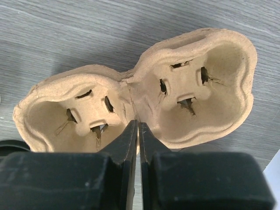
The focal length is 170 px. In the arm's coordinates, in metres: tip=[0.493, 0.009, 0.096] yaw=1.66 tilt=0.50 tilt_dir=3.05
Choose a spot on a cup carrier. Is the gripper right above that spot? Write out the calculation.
Cup carrier: pixel (205, 96)
Spot straight below the gripper: (137, 125)
Error right in the image ≈ 0.077 m
Error up in the image ≈ 0.013 m
Image right, in the arm's axes = (cos(yaw), sin(yaw)) = (cos(1.66), sin(1.66)) = (-0.089, 0.996)
Image up, in the arm's axes = (-sin(yaw), cos(yaw)) = (-0.996, -0.089)
Move = error right × image right + error up × image up = 0.077 × (-0.089, 0.996) + 0.013 × (-0.996, -0.089) = (-0.020, 0.076) m
Target = tip + move = (0.493, 0.009) + (-0.020, 0.076) = (0.473, 0.085) m
Length of the move = √((-0.020)² + 0.076²) = 0.079 m
Lined up (within 0.02 m)? 0.079 ≥ 0.02, so no
